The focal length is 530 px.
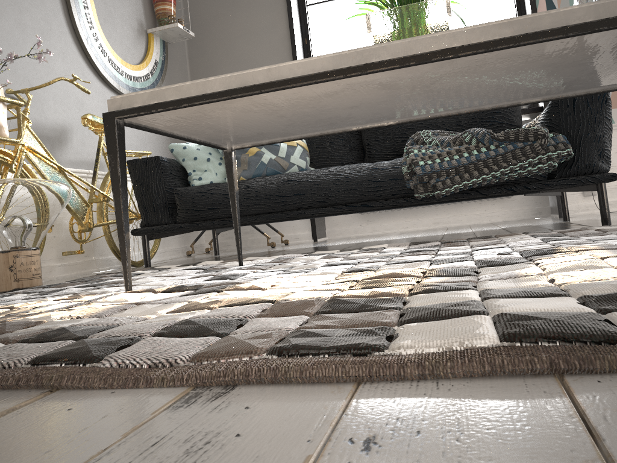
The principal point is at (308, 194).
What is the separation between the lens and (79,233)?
9.18 ft

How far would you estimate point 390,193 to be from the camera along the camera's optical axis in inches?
93.0

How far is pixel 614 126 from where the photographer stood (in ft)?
12.0

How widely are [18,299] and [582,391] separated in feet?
5.00

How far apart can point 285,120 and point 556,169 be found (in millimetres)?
1217

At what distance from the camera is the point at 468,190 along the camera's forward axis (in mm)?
2306

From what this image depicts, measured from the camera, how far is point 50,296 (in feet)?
4.78

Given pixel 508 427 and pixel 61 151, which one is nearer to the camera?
pixel 508 427

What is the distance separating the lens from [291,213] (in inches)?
98.5

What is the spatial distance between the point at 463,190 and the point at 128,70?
2443 millimetres

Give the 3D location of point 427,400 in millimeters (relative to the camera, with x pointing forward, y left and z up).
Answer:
(392, -87, -151)

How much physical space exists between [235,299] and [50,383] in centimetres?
41

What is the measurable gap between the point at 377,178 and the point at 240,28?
2597mm

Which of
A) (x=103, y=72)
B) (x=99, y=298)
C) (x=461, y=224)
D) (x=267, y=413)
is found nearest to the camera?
(x=267, y=413)

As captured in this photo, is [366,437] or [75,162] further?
[75,162]

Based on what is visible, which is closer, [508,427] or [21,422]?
[508,427]

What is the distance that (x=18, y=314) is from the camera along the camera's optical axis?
1.07m

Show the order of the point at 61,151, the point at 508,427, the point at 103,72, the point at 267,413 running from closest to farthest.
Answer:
the point at 508,427, the point at 267,413, the point at 61,151, the point at 103,72

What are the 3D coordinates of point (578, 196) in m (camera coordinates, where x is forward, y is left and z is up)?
(3.71, -1.88, -0.01)

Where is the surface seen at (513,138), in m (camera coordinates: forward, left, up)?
(2.21, -0.85, 0.24)

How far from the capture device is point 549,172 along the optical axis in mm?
2294

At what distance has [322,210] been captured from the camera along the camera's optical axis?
2461mm

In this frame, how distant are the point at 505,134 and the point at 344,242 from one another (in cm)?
144
